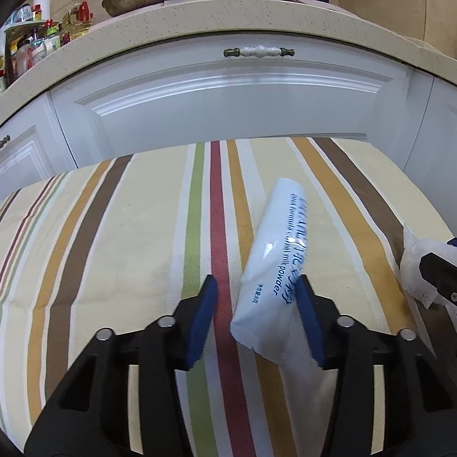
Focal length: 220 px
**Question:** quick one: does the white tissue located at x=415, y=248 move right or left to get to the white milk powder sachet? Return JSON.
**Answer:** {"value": "left"}

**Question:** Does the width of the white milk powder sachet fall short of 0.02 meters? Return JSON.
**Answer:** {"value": false}

